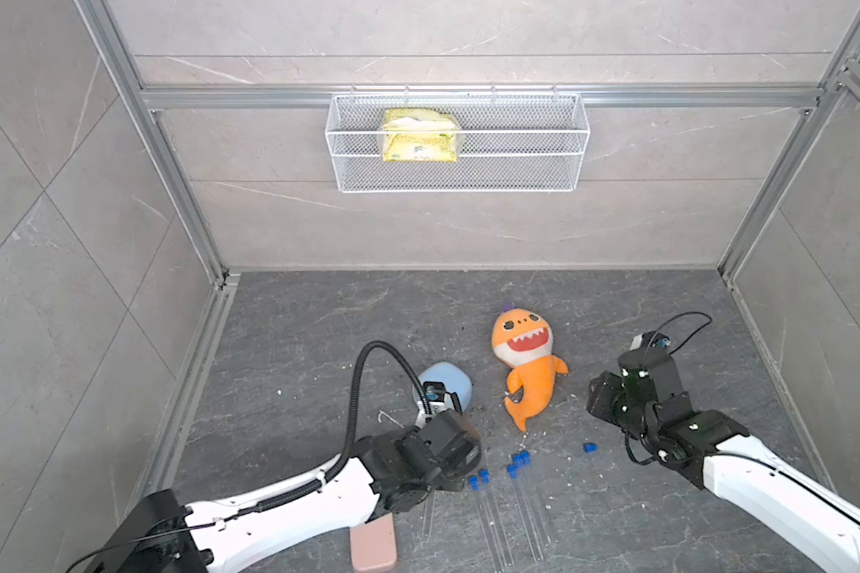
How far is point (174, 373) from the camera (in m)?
1.100
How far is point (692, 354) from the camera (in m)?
1.091
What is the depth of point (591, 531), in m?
0.866
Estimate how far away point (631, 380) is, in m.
0.668
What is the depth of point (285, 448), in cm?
95.9
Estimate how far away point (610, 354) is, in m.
1.091
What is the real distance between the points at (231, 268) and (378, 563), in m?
0.784
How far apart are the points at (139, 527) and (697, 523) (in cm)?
81.0
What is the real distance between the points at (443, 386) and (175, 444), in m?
0.560
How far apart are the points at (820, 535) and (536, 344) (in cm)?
57.1
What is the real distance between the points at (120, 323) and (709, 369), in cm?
110.2
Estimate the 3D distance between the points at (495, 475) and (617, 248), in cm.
61.9
